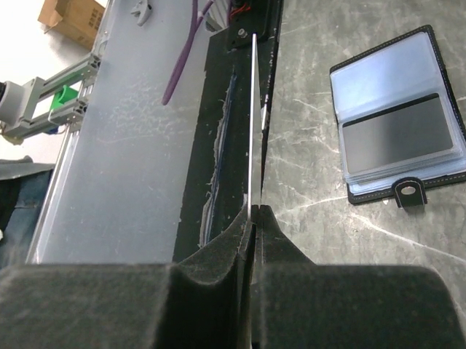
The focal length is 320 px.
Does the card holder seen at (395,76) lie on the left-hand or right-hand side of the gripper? Right!
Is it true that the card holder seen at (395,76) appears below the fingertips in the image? No.
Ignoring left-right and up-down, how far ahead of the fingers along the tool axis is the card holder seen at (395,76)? About 17.6 centimetres.
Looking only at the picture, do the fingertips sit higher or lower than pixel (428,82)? Lower.
